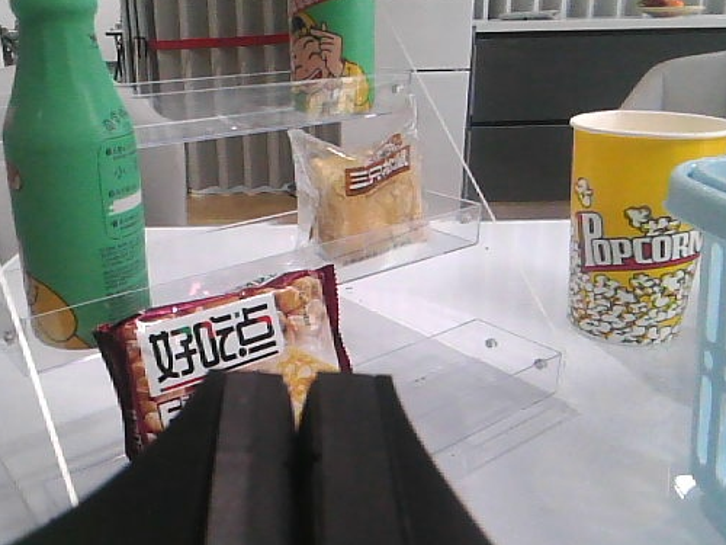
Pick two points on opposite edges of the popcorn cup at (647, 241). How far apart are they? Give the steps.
True size ≈ 19.6 cm
Endpoints: (642, 343), (655, 111)
Size in pixels = √((655 − 642)² + (343 − 111)²) = 232 px
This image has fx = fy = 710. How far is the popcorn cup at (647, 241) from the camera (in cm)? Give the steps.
Depth = focal length × true size ÷ size in pixels = 710 × 19.6 ÷ 232 = 60.0 cm
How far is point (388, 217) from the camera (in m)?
0.49
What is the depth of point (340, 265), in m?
0.46
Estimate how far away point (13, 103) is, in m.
0.35
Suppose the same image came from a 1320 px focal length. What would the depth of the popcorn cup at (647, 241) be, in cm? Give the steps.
Depth = focal length × true size ÷ size in pixels = 1320 × 19.6 ÷ 232 = 111.5 cm
